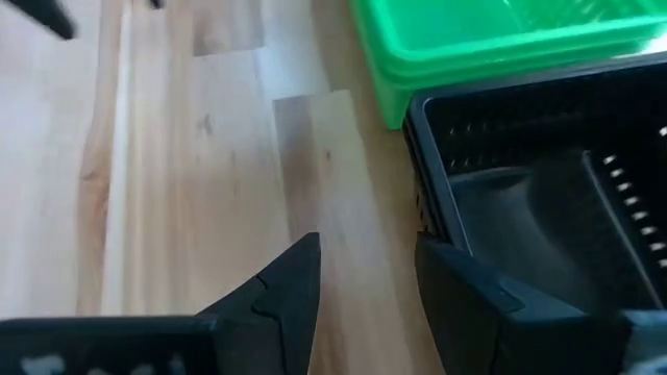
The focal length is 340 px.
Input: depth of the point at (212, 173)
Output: Its depth is about 17 cm.
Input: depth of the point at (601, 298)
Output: Its depth is about 15 cm.
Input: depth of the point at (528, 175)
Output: Its depth is about 18 cm.
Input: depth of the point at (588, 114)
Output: Its depth is about 16 cm.
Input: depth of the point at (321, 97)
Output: Its depth is about 19 cm.
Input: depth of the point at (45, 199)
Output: Its depth is about 17 cm.
